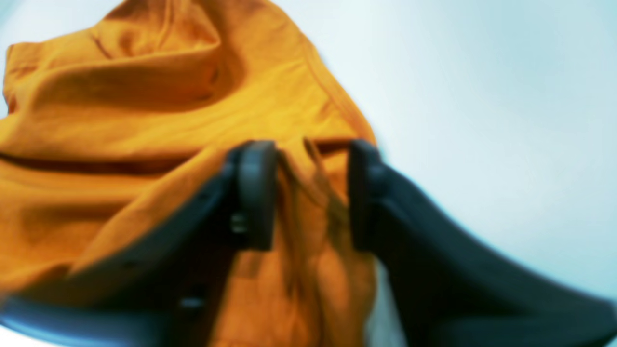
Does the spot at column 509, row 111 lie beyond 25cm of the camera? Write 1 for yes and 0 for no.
0

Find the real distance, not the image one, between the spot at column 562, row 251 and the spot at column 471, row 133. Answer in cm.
6.0cm.

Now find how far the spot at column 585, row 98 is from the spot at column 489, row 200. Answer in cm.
6.7cm.

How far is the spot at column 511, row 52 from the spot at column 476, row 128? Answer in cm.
4.7cm.

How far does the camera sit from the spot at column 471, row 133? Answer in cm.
12.7cm.

